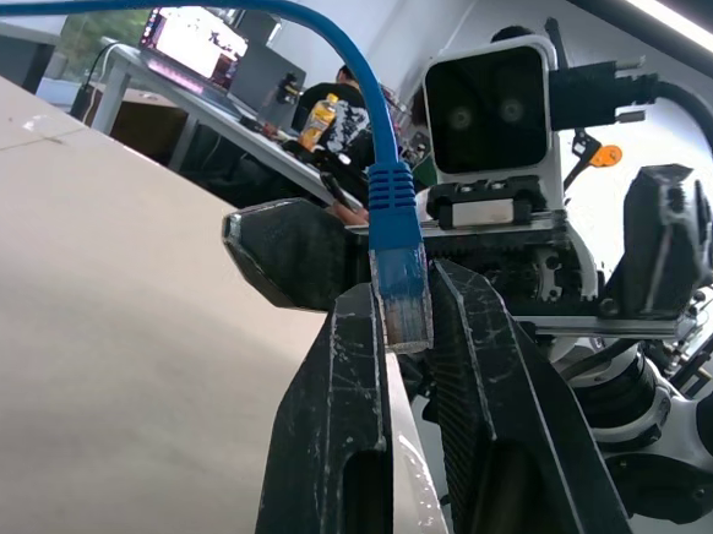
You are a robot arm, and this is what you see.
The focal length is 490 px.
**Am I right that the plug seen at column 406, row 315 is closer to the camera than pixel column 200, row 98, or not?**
yep

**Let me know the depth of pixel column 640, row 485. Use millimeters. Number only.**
296

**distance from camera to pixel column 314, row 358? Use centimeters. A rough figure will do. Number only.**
7

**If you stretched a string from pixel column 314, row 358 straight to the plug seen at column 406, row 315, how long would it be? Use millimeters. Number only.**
25

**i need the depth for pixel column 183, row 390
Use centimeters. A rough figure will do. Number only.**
27

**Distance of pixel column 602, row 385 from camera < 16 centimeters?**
nope

